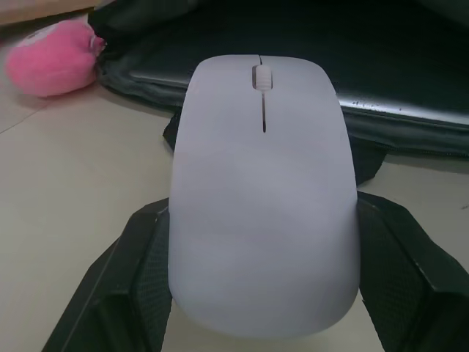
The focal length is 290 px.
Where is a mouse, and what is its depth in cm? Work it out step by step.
Location: (264, 248)
Endpoints: (170, 196), (356, 196)
Size in pixels = 356 - 170 = 186 px
Actual size: about 5.5 cm
Depth = focal length * actual size / size in pixels = 290 * 5.5 / 186 = 8.6 cm
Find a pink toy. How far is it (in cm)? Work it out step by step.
Location: (53, 62)
Endpoints: (43, 28), (68, 91)
Size in pixels = sqrt((68 - 43)^2 + (91 - 28)^2) = 68 px
Actual size: about 6.2 cm
Depth = focal length * actual size / size in pixels = 290 * 6.2 / 68 = 26.4 cm
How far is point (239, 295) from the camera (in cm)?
7.8
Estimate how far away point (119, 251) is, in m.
0.067
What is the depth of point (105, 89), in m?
0.298
